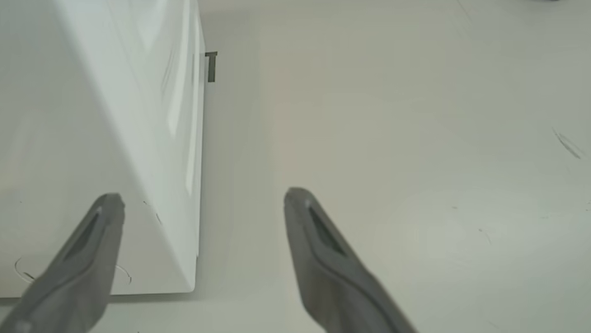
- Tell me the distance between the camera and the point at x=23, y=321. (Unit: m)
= 0.057
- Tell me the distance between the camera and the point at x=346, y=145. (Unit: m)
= 0.562
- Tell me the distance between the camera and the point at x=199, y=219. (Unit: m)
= 0.484
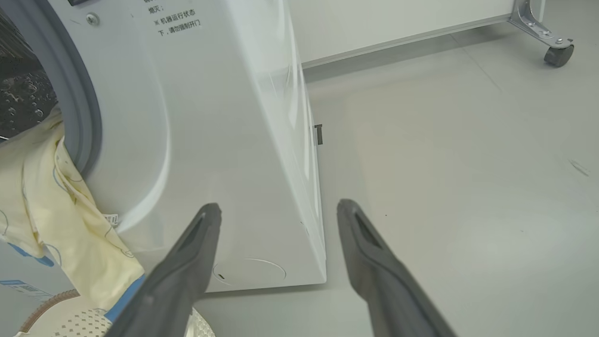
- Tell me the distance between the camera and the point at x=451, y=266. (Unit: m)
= 0.460
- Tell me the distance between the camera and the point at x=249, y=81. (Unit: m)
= 0.209
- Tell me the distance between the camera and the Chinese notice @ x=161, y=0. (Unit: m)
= 0.169
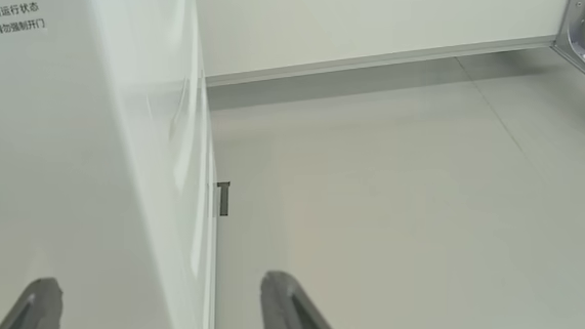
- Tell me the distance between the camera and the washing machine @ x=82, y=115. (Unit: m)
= 0.213
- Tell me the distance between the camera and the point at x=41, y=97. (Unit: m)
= 0.204
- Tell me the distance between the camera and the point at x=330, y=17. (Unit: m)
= 0.823
